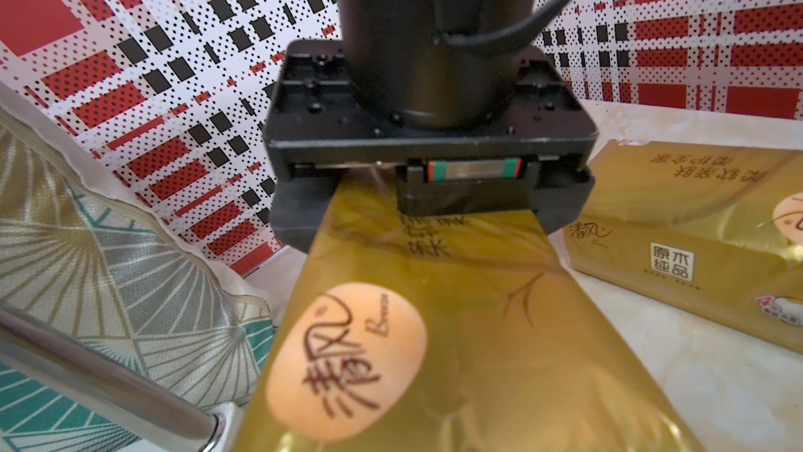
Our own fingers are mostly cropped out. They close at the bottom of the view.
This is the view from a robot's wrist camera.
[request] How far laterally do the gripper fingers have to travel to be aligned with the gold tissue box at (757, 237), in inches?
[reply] 6.0 inches to the right
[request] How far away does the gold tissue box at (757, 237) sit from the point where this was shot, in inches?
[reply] about 6.8 inches
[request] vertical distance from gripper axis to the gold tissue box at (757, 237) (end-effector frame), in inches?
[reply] 0.5 inches up
